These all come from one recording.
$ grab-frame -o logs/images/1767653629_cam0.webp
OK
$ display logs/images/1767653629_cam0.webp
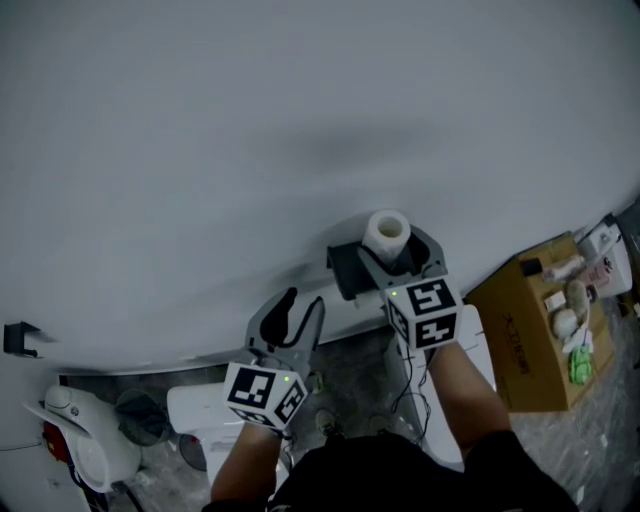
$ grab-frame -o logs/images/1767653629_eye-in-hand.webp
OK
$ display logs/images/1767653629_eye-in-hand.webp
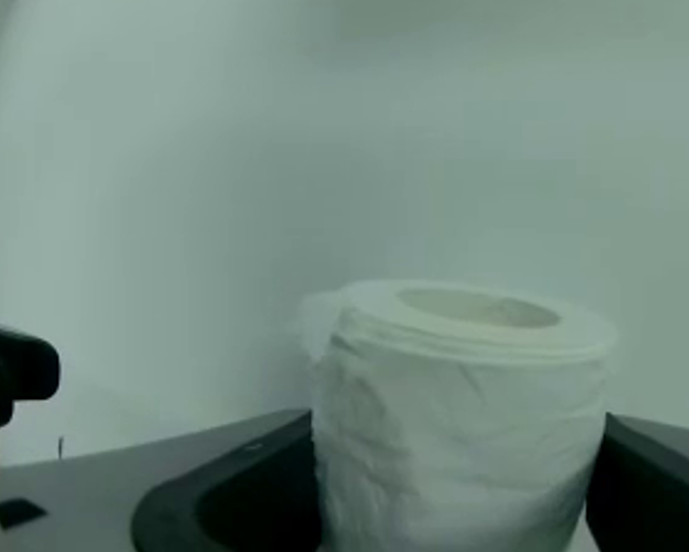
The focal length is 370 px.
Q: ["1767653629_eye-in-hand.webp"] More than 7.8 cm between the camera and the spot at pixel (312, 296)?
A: yes
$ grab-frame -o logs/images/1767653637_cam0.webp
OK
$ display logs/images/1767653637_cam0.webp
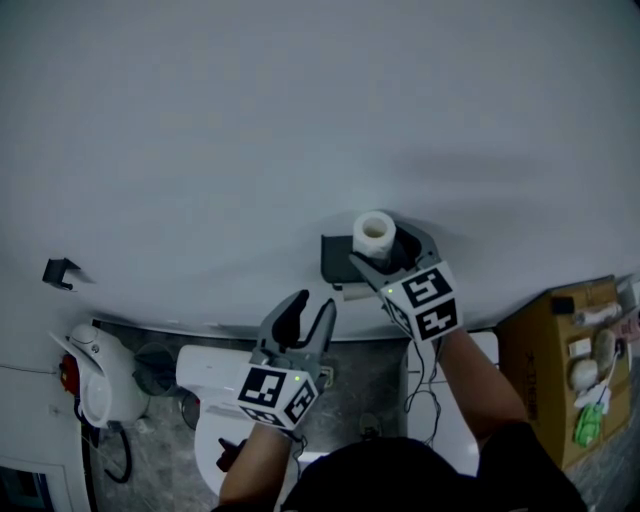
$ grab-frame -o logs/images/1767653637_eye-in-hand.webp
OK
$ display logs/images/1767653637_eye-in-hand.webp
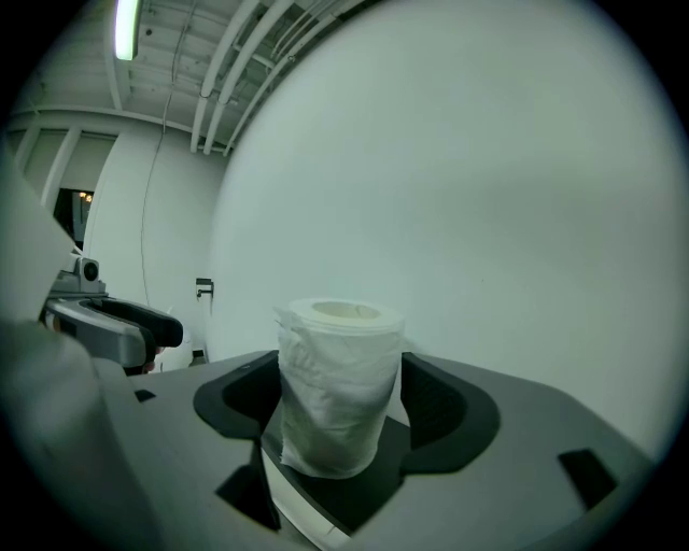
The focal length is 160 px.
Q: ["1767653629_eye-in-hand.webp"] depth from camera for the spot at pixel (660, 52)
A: 8.2 cm
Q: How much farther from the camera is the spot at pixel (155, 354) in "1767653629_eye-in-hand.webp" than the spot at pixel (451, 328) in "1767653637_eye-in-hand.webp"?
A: 13.9 cm
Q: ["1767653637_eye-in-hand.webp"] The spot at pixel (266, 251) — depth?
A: 32.1 cm
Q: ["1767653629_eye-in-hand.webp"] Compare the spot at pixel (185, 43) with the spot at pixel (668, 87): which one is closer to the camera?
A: the spot at pixel (668, 87)
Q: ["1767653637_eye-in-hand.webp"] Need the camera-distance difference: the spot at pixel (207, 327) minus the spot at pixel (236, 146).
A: -36.1 cm
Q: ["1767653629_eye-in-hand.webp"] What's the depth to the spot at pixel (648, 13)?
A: 8.2 cm
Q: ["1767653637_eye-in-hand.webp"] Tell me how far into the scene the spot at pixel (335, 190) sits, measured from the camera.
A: 20.3 cm
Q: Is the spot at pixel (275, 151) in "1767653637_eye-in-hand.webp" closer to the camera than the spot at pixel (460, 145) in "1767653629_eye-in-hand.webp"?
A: no
